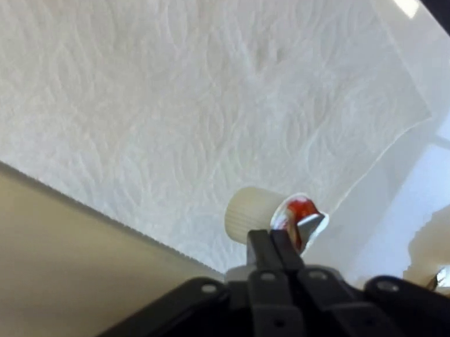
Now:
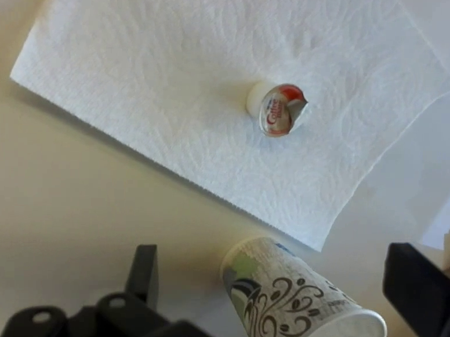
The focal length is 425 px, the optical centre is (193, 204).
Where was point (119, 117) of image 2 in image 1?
[24, 139]
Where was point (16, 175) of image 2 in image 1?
out of view
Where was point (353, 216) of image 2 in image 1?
[317, 259]
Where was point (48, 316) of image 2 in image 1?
on the gripper
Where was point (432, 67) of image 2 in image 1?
[407, 92]
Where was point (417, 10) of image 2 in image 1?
[393, 26]
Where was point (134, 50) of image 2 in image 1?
[45, 47]
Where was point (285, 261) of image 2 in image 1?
hidden
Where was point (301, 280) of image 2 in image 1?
out of view
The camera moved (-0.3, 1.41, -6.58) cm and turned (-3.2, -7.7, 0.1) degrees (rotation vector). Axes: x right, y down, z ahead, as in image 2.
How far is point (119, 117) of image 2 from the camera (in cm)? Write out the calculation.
In image 1: (24, 139)
Lens distortion: small
With the camera's turn undone = (24, 139) rotated by (3.2, 7.7, -0.1) degrees = (86, 118)
Disparity in x = 86 − 119 = -33 px
Pixels from centre = 86 − 193 = -107 px
Depth = (focal length × move right − pixels from centre × move ahead) ÷ disparity = (425 × (-0.3) − (-107) × (-6.58)) ÷ (-33) = (-127.5 − 704.06) ÷ (-33) = -831.56 ÷ (-33) = 25.2 cm
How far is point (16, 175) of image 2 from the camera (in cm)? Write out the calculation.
In image 1: out of view, so can't triangulate
Depth ≈ 25.6 cm
